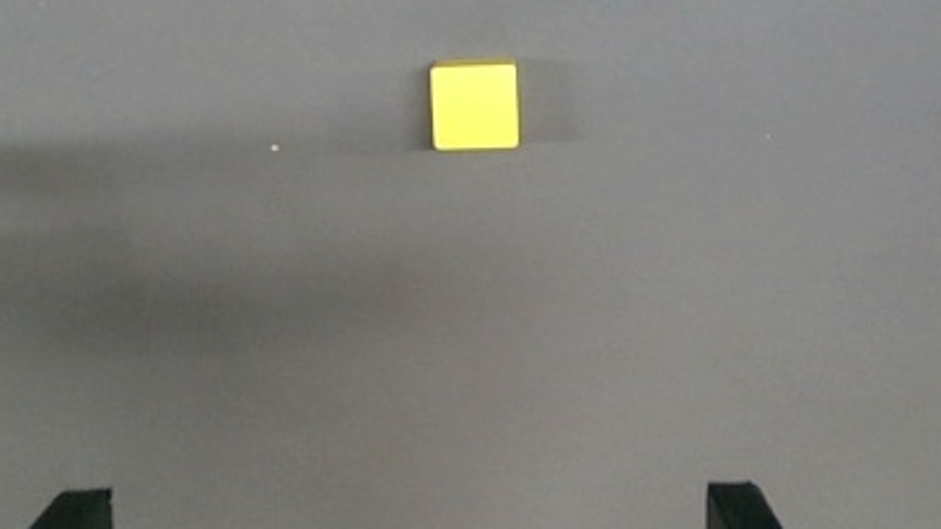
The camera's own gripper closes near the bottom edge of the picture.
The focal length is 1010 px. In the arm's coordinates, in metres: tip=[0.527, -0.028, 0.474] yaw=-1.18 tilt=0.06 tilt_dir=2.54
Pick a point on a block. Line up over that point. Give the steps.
Block: at (478, 102)
Spot straight below the gripper: (489, 132)
Offset right in the image ≈ -0.007 m
Offset up in the image ≈ 0.018 m
Image right, in the arm's axes = (cos(yaw), sin(yaw)) = (cos(-1.18), sin(-1.18)) = (0.381, -0.925)
Image up, in the arm's axes = (-sin(yaw), cos(yaw)) = (0.925, 0.381)
Move = offset right × image right + offset up × image up = -0.007 × (0.381, -0.925) + 0.018 × (0.925, 0.381) = (0.014, 0.013) m
Goal = tip + move = (0.527, -0.028) + (0.014, 0.013) = (0.541, -0.015) m
Distance to move = √(0.014² + 0.013²) = 0.019 m
Lined up before moving (within 0.02 m)? 0.019 < 0.02, so yes
